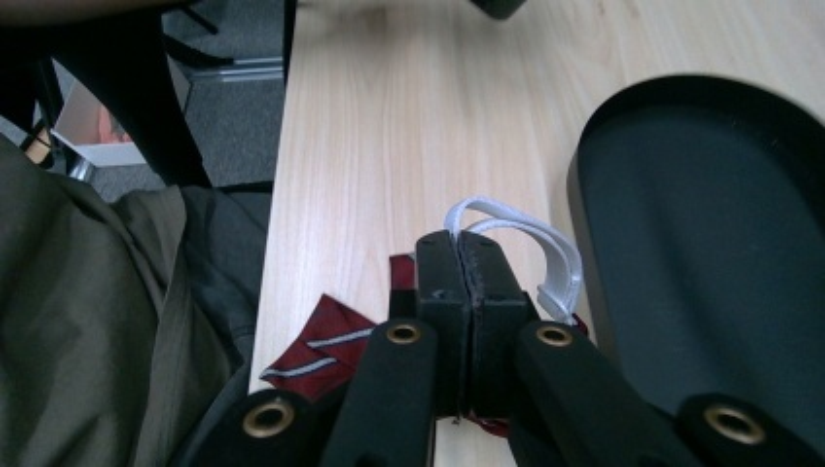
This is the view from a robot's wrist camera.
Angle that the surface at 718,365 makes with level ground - 1°
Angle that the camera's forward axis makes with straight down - 26°
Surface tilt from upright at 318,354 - 88°
